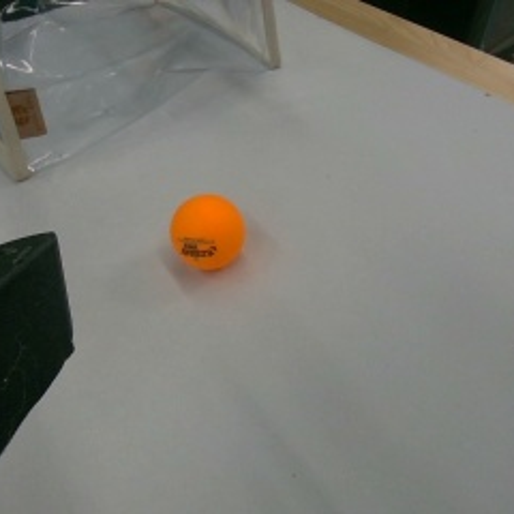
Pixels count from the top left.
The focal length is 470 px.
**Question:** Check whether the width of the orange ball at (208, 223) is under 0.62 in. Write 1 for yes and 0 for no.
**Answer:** 0

